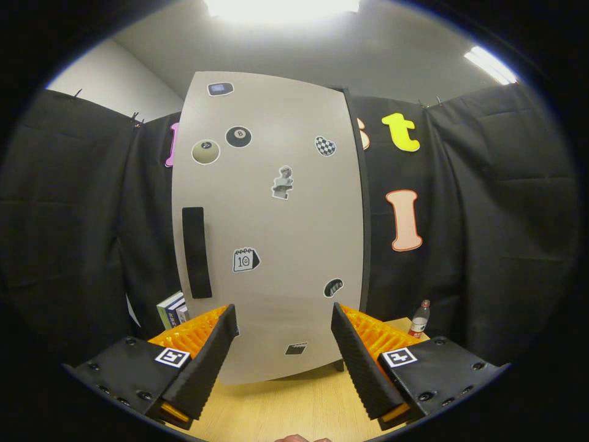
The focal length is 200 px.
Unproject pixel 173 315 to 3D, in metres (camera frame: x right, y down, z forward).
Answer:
(-0.359, 0.322, 0.458)

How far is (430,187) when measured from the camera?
2.713 feet

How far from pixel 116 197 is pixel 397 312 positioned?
59.02 inches

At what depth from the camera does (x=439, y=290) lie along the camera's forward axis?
75.8 centimetres

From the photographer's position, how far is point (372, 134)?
2.829ft

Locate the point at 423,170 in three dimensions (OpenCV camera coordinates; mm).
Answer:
(653, -300, 837)

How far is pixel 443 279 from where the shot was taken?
75.9 cm

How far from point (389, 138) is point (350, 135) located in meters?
0.656

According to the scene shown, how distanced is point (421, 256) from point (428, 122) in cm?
89.0

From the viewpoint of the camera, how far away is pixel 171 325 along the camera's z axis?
1.500 ft

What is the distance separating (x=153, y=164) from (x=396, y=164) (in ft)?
3.770

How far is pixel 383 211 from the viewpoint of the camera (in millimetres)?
825

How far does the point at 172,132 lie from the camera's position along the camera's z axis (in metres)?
0.752

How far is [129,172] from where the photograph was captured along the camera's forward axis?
712 mm

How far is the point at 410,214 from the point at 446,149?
53.2 centimetres

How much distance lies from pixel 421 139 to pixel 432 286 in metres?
0.884

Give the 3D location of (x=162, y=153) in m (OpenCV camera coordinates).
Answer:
(-0.613, -0.374, 0.745)

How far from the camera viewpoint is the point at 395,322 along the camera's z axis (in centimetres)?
72.1
